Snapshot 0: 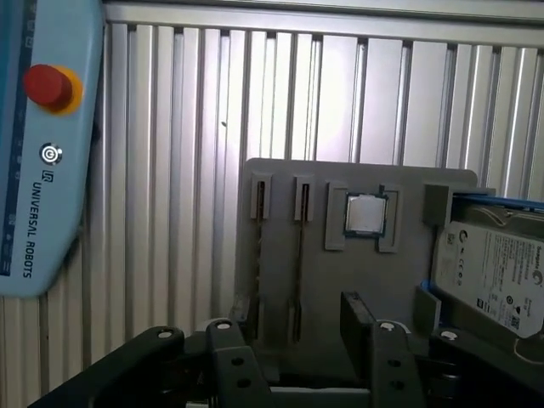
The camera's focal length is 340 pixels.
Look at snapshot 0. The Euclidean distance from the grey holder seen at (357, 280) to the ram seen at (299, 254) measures 5.8 cm.
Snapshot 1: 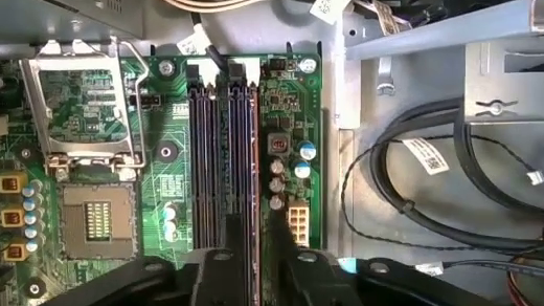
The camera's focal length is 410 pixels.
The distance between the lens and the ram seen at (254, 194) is 20.3 cm.
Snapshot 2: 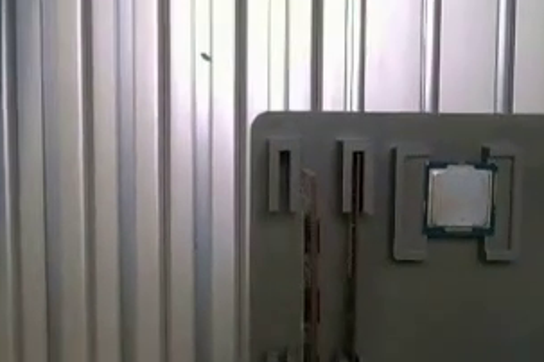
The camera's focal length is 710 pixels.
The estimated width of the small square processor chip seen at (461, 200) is 3.4 cm.
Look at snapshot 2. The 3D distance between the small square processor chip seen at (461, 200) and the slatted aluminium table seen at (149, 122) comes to 16.4 cm.
